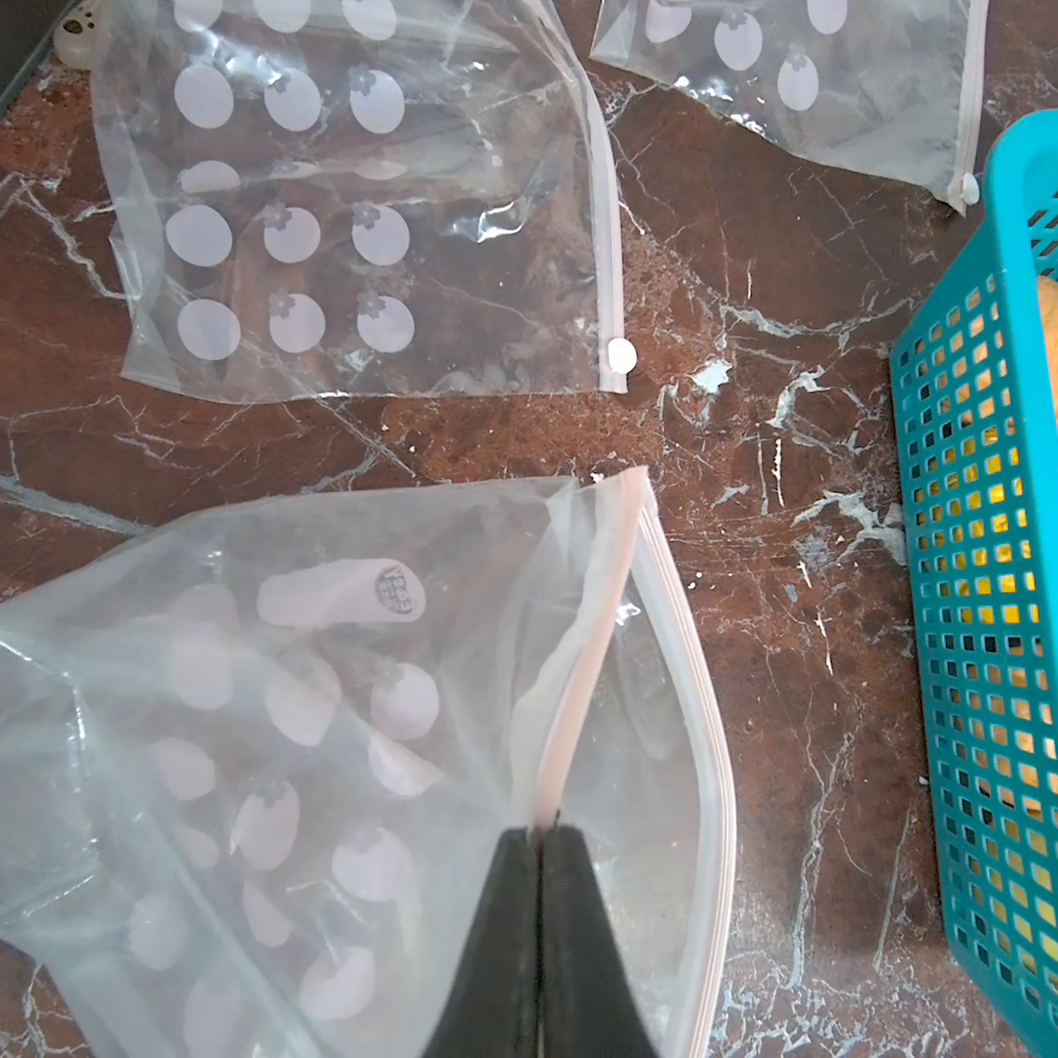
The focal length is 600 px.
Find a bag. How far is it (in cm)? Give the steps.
Position in the image: (359, 168)
Edges: (114, 200), (616, 185)
Size in the image = √((616 - 114)² + (200 - 185)²) = 502 px
Real size ≈ 21.8 cm
Distance from the camera = focal length × real size / size in the image = 600 × 21.8 / 502 = 26.1 cm
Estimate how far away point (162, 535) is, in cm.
25.2
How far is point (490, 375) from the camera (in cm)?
28.0
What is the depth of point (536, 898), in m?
0.080
